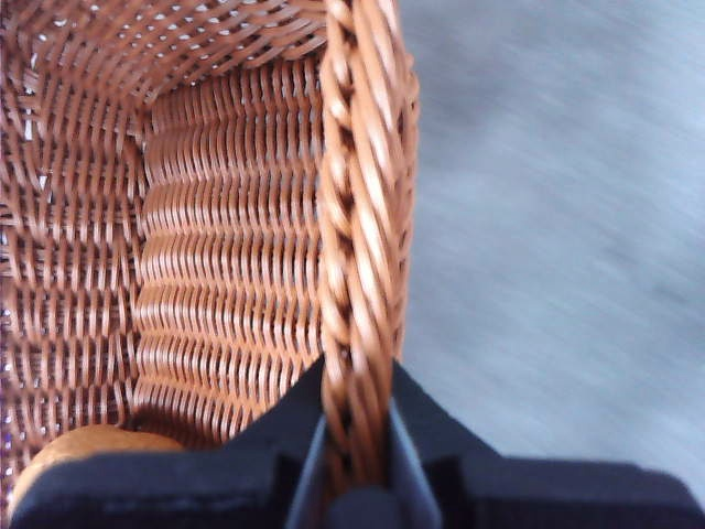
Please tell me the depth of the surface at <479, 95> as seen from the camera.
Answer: approx. 0.230 meters
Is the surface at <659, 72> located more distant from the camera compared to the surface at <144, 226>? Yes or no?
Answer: no
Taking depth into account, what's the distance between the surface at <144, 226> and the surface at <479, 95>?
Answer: approx. 0.173 meters
